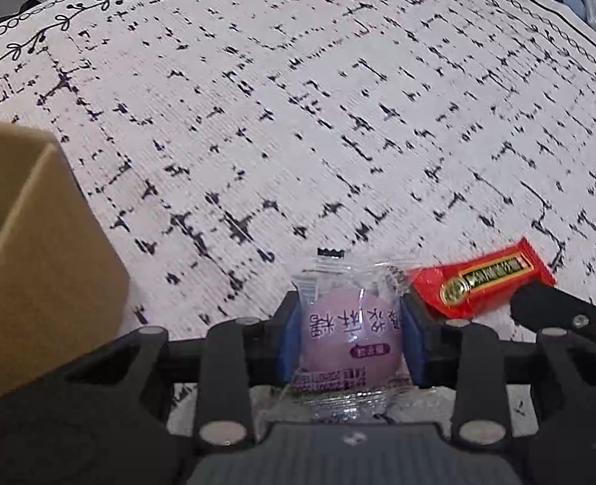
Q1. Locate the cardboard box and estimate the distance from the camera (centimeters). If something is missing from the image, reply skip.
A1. (30, 229), 10 cm

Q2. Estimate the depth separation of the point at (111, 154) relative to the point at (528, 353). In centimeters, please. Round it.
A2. approx. 12 cm

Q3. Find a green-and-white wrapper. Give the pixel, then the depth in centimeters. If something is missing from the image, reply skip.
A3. skip

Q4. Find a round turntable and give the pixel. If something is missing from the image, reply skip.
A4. skip

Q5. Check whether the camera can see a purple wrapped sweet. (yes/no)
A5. yes

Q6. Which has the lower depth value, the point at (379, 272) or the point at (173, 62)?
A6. the point at (379, 272)

